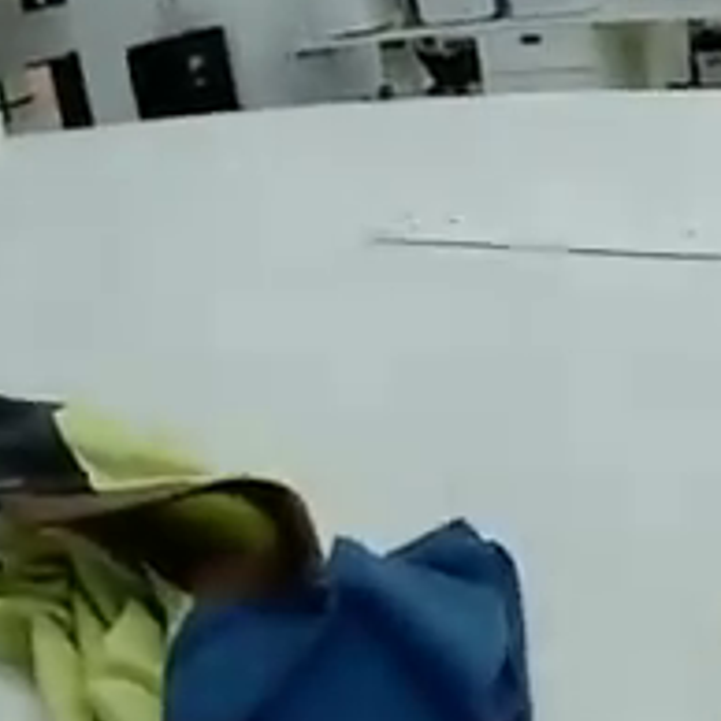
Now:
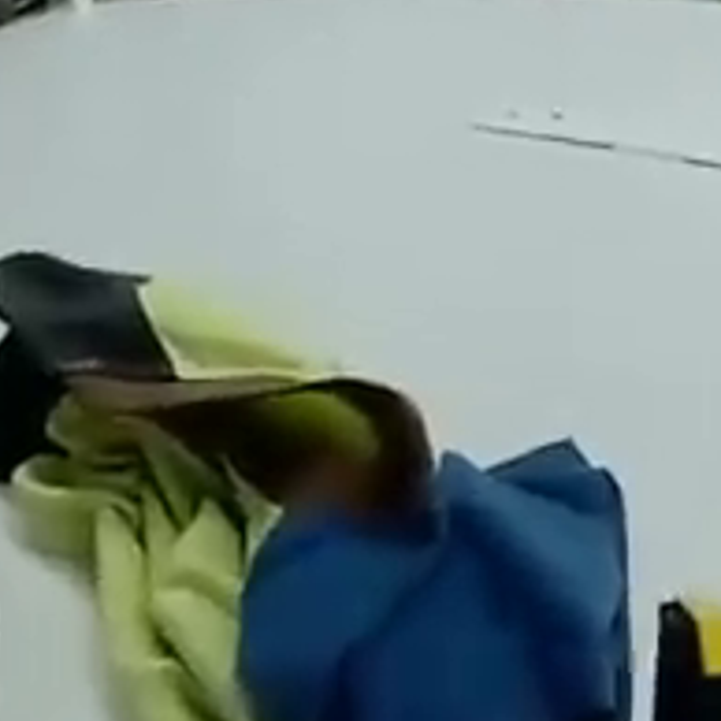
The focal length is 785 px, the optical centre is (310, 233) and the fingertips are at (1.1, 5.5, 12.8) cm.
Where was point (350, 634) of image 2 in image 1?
[256, 698]
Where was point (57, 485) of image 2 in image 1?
out of view
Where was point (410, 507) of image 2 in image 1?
[303, 586]
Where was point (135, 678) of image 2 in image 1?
out of view
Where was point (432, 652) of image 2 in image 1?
[337, 711]
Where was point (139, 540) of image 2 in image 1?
[72, 639]
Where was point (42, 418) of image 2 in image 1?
out of view
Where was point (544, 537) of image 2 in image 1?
[436, 605]
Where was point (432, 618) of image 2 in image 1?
[332, 681]
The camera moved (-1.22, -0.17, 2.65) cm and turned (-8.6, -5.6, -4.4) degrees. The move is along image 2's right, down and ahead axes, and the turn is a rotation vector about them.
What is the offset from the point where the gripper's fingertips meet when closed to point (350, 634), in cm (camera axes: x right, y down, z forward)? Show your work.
Same point in image 1: (256, 698)
Lens distortion: too large to triangulate
Estimated depth ≈ 14.8 cm
Right of the camera ≈ 0.8 cm
Down from the camera ≈ 8.4 cm
From the fingertips = (right, down, depth) - fingertips = (0.8, 8.4, 14.8) - (1.1, 5.5, 12.8) = (-0.3, 2.9, 2.0) cm
Would closing now pinch that exact spot? no
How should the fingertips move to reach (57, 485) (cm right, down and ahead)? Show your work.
Same point in image 1: out of view, so can't triangulate
Estimated depth ≈ 27.1 cm
Right of the camera ≈ -9.4 cm
Down from the camera ≈ 9.4 cm
From the fingertips = (right, down, depth) - fingertips = (-9.4, 9.4, 27.1) - (1.1, 5.5, 12.8) = (-10.5, 3.9, 14.3) cm
Would closing now pinch that exact spot? no
